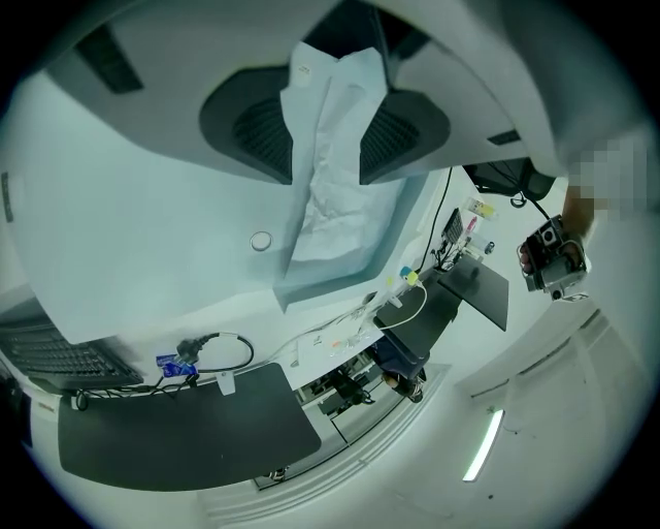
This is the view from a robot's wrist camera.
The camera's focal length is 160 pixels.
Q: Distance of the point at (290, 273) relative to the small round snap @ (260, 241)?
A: 7.7 centimeters
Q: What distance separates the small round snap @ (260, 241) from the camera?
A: 18.8 centimeters
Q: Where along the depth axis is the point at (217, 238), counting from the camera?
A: 15.5 centimeters
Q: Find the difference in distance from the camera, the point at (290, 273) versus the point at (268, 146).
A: 16.9 centimeters
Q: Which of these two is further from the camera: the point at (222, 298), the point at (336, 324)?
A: the point at (336, 324)
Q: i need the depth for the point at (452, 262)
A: 108.1 centimeters
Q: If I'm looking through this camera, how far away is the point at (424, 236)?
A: 47.1 centimeters
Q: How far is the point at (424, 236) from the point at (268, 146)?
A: 53.6 centimeters
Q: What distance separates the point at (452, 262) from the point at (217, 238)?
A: 147.7 centimeters
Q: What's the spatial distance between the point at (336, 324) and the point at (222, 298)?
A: 33.2 centimeters
